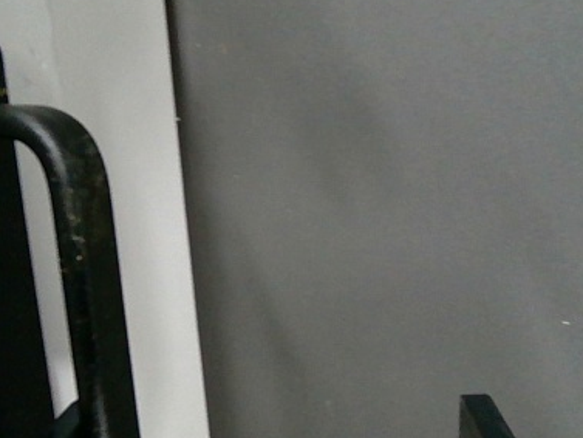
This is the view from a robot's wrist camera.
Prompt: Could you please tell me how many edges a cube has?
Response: A cube has 12 edges.

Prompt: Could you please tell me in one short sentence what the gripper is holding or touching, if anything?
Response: The gripper doesn't appear to be holding anything in this view.

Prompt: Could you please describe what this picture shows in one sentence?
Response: A worn, black, curved bar stands in front of a pale vertical strip on the left, beside a plain grey surface, with a small dark piece poking in at the bottom right.

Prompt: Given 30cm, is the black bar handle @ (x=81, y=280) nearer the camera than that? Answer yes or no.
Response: Yes.

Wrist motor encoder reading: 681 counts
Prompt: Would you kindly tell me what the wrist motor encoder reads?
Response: The wrist motor encoder reads 681 counts.

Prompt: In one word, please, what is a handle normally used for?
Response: Gripping

